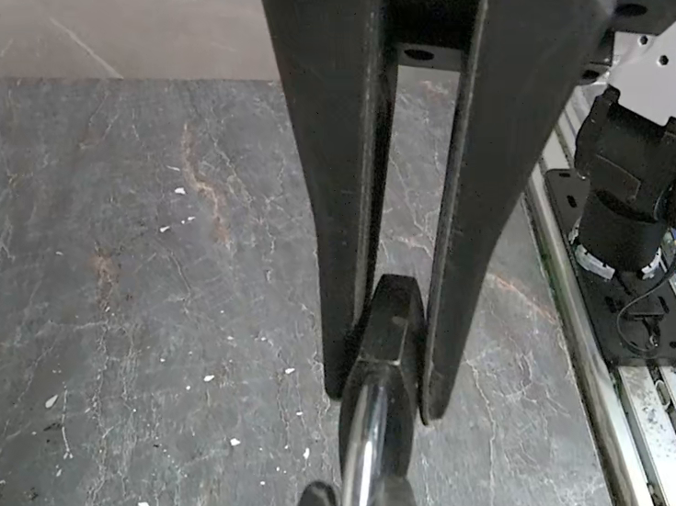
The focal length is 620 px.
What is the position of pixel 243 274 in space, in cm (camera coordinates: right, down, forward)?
(-7.6, 1.3, 51.5)

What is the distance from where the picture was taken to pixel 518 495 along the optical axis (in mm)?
398

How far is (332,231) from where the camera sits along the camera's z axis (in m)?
0.109

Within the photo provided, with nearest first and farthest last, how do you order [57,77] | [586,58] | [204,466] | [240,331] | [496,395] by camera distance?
[586,58], [204,466], [496,395], [240,331], [57,77]

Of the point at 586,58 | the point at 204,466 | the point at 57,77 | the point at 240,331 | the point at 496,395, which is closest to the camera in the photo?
the point at 586,58

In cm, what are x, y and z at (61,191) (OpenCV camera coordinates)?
(-25.6, -5.7, 58.2)

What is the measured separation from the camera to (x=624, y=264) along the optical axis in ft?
1.571

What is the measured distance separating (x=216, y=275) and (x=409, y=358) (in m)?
0.413

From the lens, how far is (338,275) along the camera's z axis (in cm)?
11.2

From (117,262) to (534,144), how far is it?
0.476m

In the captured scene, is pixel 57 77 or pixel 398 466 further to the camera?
pixel 57 77

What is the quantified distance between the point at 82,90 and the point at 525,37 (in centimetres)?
69.5

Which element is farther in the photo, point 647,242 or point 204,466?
point 647,242

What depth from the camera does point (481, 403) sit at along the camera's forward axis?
0.437 metres

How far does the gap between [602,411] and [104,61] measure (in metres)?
0.663

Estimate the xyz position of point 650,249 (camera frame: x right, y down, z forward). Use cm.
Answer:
(24.0, -0.5, 46.9)

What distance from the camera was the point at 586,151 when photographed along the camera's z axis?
1.414 ft

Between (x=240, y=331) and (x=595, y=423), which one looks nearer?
(x=595, y=423)

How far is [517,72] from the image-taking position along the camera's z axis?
0.095 meters

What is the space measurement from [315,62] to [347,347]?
49 millimetres

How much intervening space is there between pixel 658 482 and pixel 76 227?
482mm

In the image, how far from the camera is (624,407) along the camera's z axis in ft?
1.453

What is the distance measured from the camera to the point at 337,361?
120 millimetres
